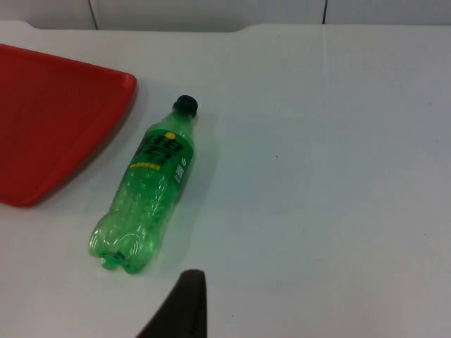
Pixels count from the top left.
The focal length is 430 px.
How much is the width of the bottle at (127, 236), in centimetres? Somewhere near 6.0 centimetres.
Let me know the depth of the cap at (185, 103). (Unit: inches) It's roughly 21.4 inches from the lens.
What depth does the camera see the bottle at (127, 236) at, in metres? Somewhere near 0.406 metres.
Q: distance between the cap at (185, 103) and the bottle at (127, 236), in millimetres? roughly 208 millimetres
